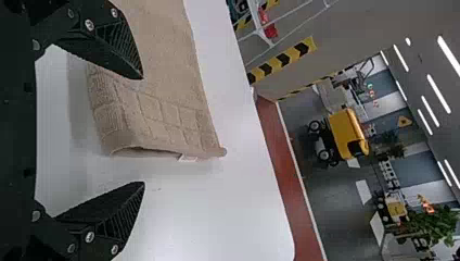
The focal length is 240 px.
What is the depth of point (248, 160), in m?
0.393
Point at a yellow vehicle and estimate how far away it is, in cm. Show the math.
Position in the image: (352, 144)
Edges: (339, 112), (356, 156)
Size in pixels = sqrt((356 - 339)^2 + (156 - 112)^2) = 47 px
Physical size: about 72.9 cm
Depth = focal length * physical size / size in pixels = 240 * 72.9 / 47 = 372.3 cm
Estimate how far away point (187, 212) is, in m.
0.249
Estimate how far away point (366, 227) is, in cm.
488.1
